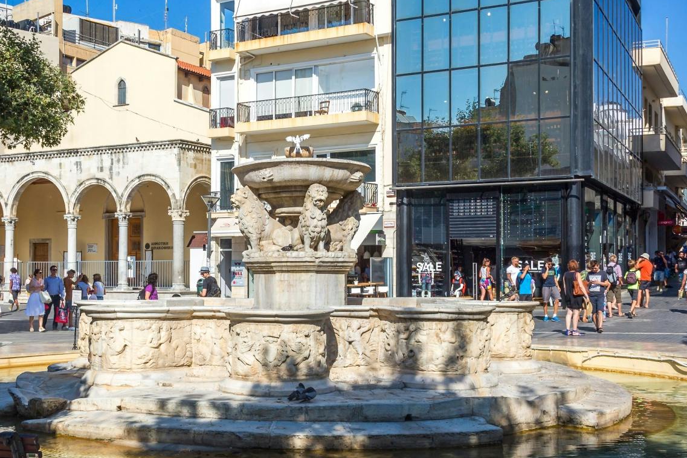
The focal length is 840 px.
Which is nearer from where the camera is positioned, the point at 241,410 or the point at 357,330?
the point at 241,410

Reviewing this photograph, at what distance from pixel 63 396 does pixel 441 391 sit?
3999 mm

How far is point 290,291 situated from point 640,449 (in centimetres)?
440

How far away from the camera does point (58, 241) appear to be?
3980cm

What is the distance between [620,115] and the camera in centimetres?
3190

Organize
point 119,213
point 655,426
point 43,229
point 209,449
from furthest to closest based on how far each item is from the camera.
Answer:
point 43,229 > point 119,213 > point 655,426 > point 209,449

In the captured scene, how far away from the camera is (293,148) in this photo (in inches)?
467

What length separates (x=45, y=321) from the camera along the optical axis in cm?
1956

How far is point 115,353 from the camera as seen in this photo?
356 inches

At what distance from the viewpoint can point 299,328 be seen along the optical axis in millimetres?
8552

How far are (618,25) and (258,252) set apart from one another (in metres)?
25.3

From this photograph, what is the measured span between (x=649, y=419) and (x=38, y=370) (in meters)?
8.60

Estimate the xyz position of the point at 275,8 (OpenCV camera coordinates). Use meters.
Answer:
(-2.48, -8.03, 30.53)

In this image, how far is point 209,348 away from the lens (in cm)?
941

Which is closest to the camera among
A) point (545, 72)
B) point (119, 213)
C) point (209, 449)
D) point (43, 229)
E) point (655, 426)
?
point (209, 449)

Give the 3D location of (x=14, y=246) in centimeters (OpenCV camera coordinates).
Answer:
(-1532, 83, 3822)

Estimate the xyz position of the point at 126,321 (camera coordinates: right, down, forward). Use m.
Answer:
(-2.37, 1.01, 9.05)

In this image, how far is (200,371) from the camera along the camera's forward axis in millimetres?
9276

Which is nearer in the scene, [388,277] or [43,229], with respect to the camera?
[388,277]

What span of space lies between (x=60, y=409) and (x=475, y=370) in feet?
14.5

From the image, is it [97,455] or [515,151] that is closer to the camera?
[97,455]

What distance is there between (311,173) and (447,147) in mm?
17845

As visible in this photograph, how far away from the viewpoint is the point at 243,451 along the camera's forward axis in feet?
23.8
